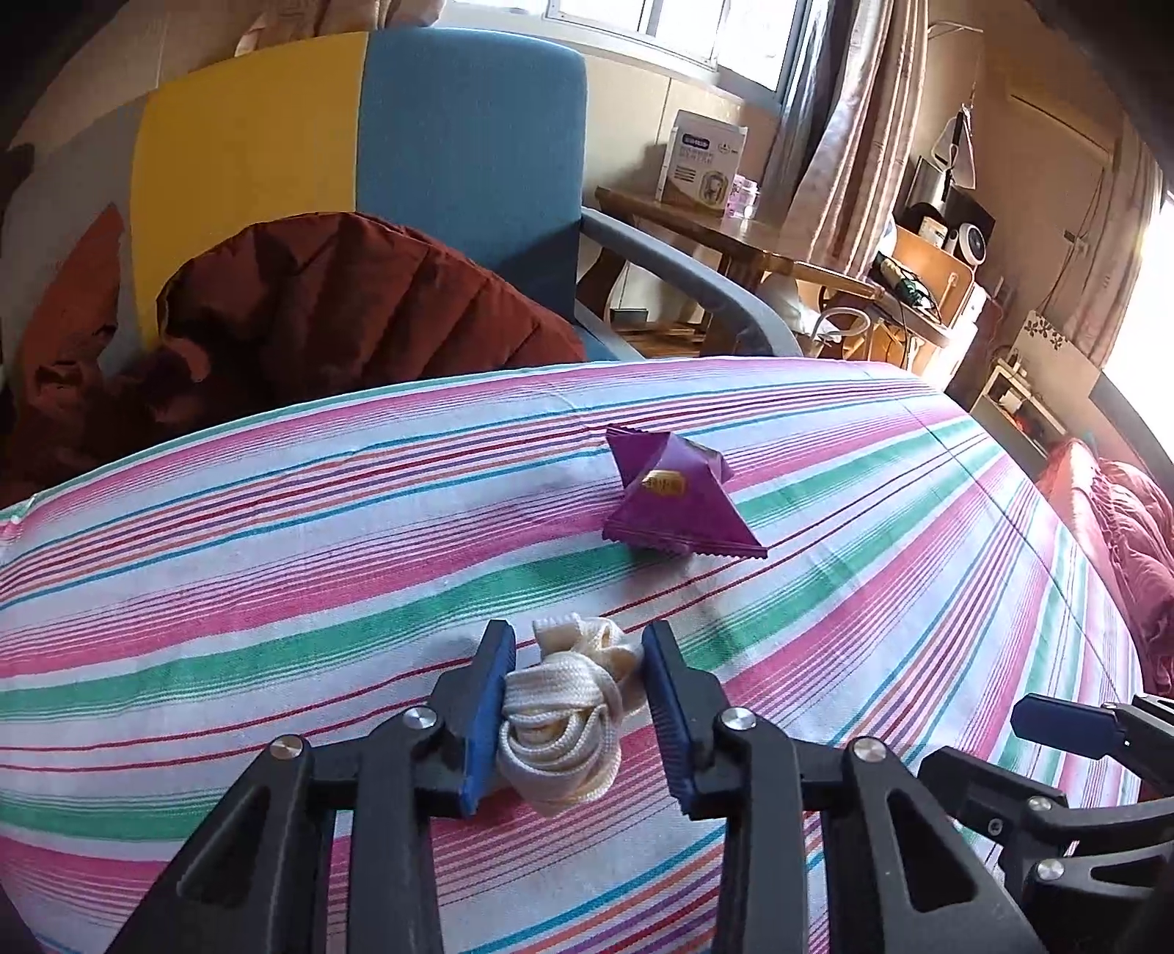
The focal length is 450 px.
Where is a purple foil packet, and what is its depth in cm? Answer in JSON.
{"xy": [680, 506], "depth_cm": 14.4}
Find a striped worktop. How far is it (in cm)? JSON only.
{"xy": [295, 573], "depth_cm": 12.9}
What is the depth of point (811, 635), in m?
0.150
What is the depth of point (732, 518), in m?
0.148
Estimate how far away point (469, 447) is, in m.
0.186
